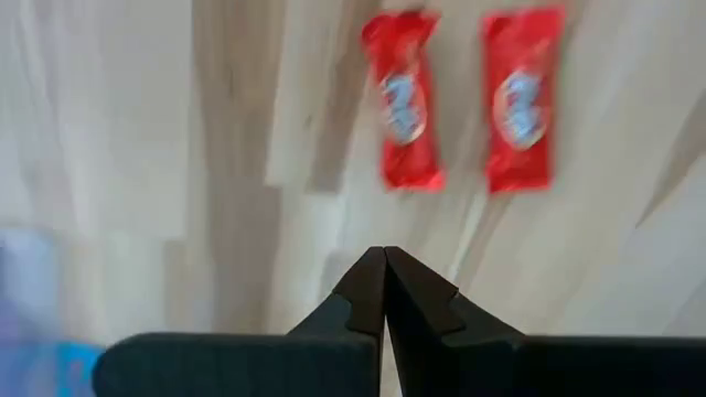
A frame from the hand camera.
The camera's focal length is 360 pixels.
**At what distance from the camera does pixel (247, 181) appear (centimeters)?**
Roughly 19.9 centimeters

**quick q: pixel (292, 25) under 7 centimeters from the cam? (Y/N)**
N

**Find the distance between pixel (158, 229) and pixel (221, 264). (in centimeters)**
Roughly 4.2 centimeters

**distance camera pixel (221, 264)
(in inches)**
Roughly 8.8 inches

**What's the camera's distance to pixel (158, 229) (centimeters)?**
Roughly 21.1 centimeters

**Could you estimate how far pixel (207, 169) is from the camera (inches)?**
Roughly 7.7 inches

